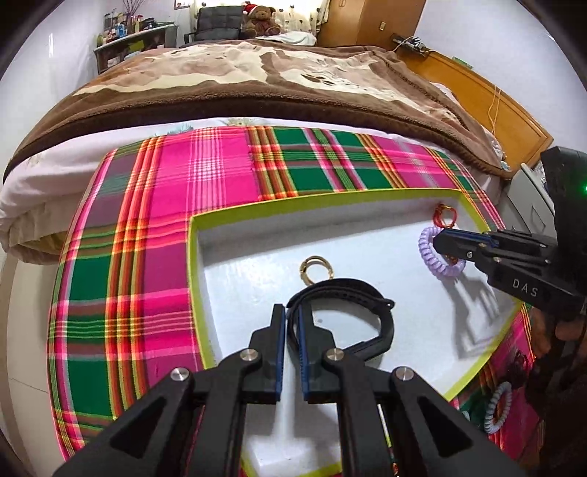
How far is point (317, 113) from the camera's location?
358 millimetres

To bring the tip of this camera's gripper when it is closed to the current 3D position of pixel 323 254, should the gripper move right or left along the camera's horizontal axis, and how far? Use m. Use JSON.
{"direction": "right", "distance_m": 0.023}

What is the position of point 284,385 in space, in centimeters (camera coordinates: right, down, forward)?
(-0.3, 7.4, 11.0)

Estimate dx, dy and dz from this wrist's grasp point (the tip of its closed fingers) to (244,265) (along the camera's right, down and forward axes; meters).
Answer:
(-0.029, -0.027, 0.015)

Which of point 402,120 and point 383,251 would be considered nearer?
point 383,251

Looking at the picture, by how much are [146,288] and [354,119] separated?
17.30 inches

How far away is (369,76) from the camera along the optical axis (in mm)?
879

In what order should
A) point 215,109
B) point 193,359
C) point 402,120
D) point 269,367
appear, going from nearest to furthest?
point 269,367, point 193,359, point 215,109, point 402,120

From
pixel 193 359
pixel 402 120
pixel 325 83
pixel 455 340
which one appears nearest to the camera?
pixel 193 359

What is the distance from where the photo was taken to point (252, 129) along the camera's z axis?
232 mm

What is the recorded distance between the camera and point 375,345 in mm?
111

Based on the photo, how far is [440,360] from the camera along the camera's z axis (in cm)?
12.9

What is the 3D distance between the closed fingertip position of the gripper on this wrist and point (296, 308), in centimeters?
1.1

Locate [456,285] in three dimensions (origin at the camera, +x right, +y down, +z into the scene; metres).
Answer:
(0.157, 0.031, 0.168)

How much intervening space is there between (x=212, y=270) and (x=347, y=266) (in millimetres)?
93

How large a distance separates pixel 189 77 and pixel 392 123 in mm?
561

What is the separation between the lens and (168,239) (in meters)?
0.15

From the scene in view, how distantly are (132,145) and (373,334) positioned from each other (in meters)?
0.30

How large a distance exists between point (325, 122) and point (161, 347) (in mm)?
422

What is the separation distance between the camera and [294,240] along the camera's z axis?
0.16m

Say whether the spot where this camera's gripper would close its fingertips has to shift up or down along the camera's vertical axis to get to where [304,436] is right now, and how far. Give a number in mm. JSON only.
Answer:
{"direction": "down", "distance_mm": 67}

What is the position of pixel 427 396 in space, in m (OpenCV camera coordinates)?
(0.042, 0.045, 0.049)

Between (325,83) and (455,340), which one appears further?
(325,83)

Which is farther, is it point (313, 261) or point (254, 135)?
point (254, 135)

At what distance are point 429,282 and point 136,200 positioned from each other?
260 millimetres

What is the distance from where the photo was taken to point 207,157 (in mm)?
197

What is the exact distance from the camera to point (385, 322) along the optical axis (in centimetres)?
12.3
